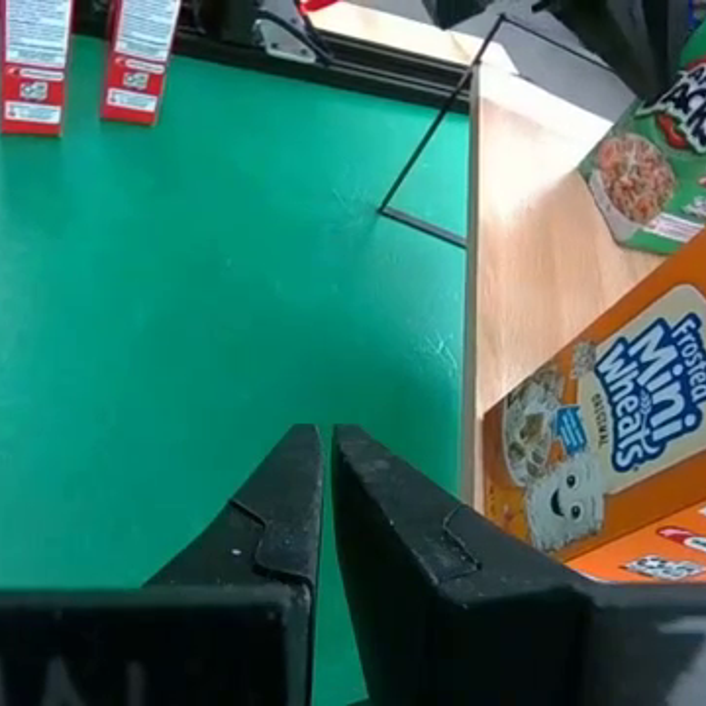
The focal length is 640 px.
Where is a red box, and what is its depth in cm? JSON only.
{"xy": [38, 46], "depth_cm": 40.3}
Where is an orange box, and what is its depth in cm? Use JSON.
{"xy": [697, 457], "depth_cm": 14.9}
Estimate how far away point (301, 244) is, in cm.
49.2
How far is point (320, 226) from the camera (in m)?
0.510
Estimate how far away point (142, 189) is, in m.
0.468
